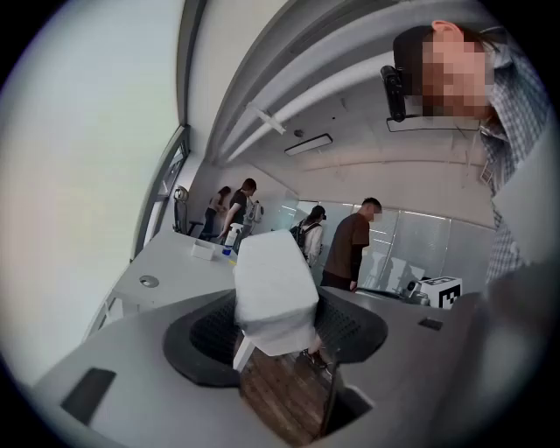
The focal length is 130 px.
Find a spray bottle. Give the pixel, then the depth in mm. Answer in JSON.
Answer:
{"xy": [232, 234], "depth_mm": 874}

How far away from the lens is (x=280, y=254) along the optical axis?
10.1cm

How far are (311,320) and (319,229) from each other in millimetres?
1655

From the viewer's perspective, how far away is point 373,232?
8.023ft

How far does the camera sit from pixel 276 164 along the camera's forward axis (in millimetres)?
3980

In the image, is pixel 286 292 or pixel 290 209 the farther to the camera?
pixel 290 209

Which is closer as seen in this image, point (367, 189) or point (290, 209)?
point (367, 189)

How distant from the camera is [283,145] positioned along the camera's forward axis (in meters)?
3.451

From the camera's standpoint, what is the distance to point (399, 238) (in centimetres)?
200.1

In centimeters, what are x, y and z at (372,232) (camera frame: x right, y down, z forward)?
(202.5, 18.7, 245.8)

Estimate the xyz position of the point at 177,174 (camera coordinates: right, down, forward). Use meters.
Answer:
(-1.684, -0.826, 1.825)

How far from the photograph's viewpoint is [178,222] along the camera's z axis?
138.3cm

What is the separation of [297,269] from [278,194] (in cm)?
413.5

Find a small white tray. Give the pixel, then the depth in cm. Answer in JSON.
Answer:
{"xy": [202, 250], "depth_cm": 66.4}

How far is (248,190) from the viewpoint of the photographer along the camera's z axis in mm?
1662

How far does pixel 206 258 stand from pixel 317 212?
1429mm

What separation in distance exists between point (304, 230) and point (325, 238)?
193.0 centimetres

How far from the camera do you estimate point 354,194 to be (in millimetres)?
3002

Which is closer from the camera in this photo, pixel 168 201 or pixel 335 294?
pixel 335 294
